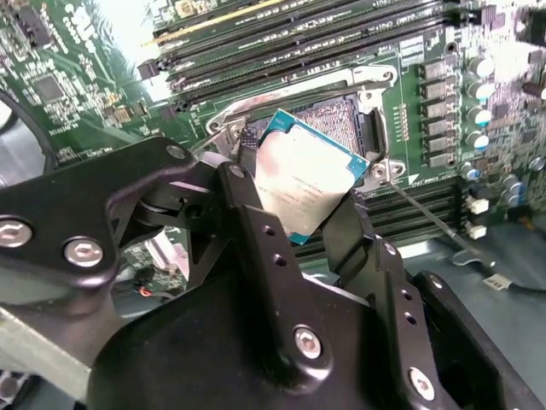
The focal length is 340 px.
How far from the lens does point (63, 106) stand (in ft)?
0.582

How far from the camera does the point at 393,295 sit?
8.9cm

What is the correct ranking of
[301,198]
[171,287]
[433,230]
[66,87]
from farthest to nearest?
[171,287] > [433,230] > [66,87] > [301,198]

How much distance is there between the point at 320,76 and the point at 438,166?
9.2cm

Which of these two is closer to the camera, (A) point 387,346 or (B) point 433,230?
(A) point 387,346

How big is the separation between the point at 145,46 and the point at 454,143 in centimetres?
17.3

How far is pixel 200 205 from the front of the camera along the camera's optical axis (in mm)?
105

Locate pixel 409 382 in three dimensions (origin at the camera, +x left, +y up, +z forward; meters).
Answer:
(-0.027, -0.035, 0.065)

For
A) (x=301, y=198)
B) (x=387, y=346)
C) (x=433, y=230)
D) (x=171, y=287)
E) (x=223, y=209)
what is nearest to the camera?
(x=387, y=346)

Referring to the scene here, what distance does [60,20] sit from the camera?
155 mm

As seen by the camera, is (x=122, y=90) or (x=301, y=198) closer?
(x=301, y=198)

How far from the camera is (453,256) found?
21.9 cm

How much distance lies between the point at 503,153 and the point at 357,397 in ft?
0.629

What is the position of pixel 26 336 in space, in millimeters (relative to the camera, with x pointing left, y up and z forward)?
(41, -22, 56)

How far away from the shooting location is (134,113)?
180 mm

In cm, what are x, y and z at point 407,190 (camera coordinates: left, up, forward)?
(-8.4, 0.8, 20.9)

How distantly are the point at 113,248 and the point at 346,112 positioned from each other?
0.146m

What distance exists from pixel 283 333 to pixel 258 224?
0.103 ft

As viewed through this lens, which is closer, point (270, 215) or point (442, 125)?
point (270, 215)

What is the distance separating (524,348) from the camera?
164 mm

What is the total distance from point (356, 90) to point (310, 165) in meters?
0.060

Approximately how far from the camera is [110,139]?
0.618 ft

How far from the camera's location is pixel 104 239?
6.6 centimetres
